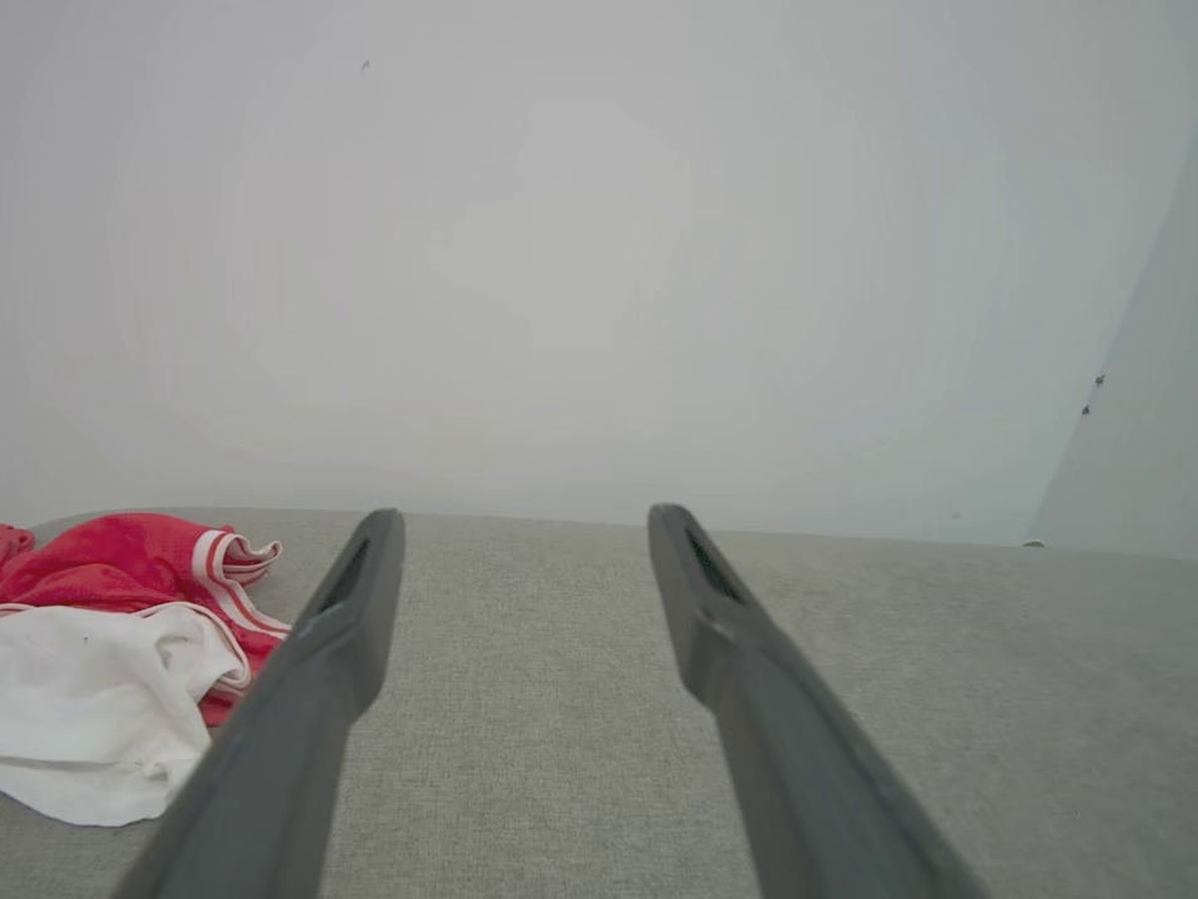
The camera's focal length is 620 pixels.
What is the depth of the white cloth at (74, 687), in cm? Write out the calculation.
Physical span ≈ 7.8 cm
Edges: (8, 794), (121, 614)
Span in pixels = sqrt((121 - 8)^2 + (794 - 614)^2) = 213 px
Distance = focal length * physical span / span in pixels = 620 * 7.8 / 213 = 22.7 cm
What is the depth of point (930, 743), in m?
0.287
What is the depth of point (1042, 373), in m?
0.649
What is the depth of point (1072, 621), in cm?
40.0
